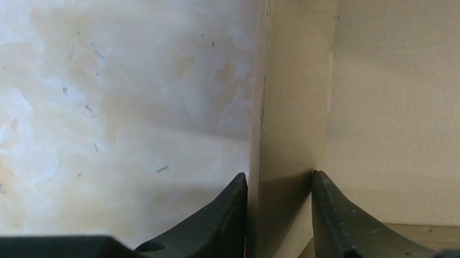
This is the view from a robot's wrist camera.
how far is the box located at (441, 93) off the gripper centerline, left or right, in cm? Return JSON. Positive means left.
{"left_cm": -7.4}
Determine the axial distance between the fingertips and the box. I need it in cm. Return JSON.
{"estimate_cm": 3.9}
